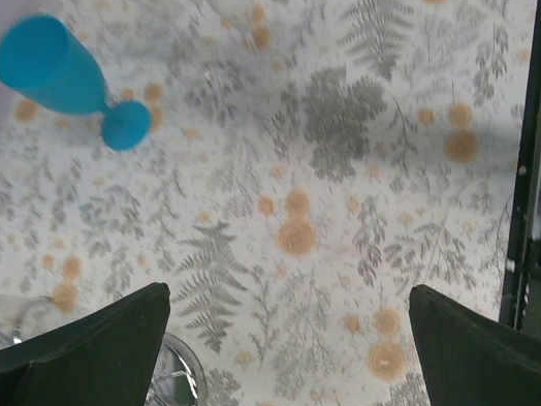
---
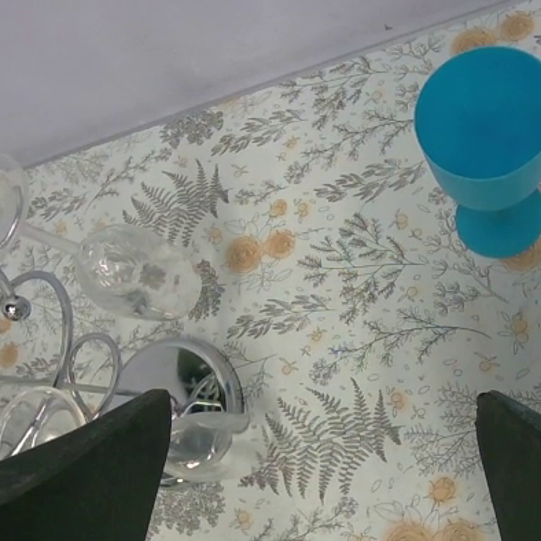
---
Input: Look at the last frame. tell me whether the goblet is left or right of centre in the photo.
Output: right
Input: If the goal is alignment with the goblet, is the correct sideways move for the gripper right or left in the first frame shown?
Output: left
